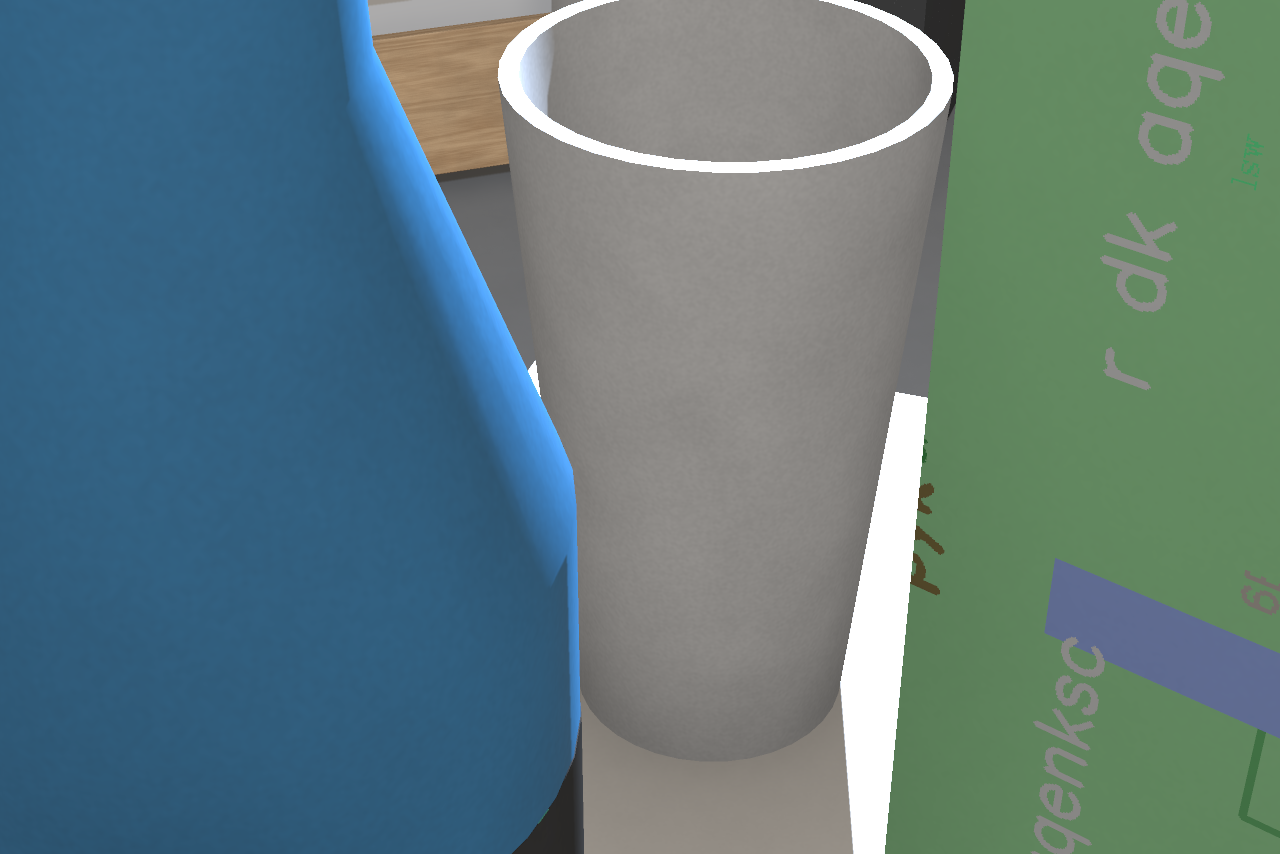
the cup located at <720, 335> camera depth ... 28.9 cm
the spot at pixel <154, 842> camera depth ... 15.0 cm
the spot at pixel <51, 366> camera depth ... 13.9 cm
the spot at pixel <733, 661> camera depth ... 33.0 cm
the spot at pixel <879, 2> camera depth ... 174.1 cm
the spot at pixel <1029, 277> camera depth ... 14.9 cm
